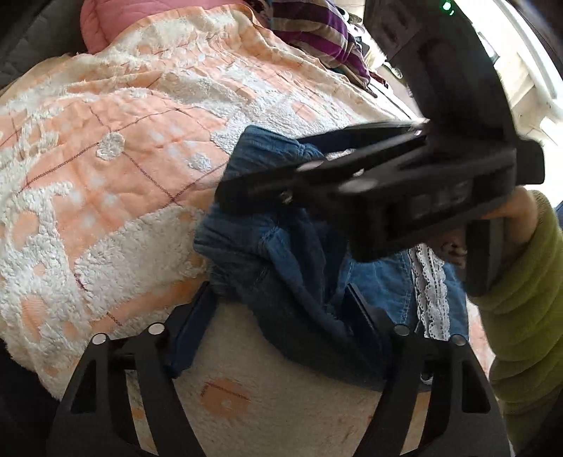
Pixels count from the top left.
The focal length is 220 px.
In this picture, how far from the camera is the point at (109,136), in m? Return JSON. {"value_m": 0.112}
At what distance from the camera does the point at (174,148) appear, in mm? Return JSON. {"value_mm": 138}
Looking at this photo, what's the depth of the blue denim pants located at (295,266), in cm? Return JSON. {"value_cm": 8.7}
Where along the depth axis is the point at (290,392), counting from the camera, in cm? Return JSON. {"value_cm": 9.4}
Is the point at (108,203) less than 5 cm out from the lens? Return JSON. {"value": false}
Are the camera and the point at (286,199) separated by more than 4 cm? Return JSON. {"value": true}
